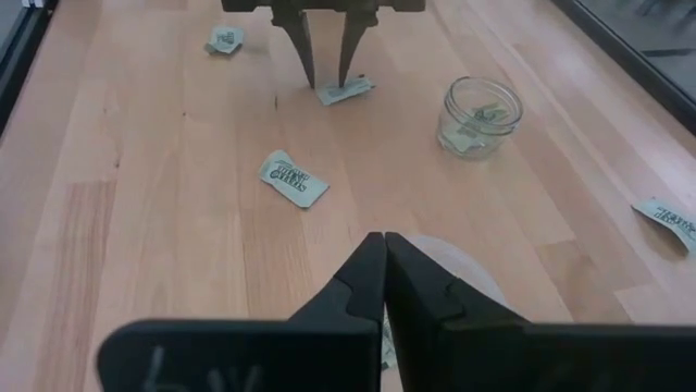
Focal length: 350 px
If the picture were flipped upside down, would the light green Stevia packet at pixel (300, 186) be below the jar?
No.
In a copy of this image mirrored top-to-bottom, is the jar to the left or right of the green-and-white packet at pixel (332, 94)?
Right.
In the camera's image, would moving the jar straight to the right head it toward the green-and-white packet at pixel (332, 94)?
No.
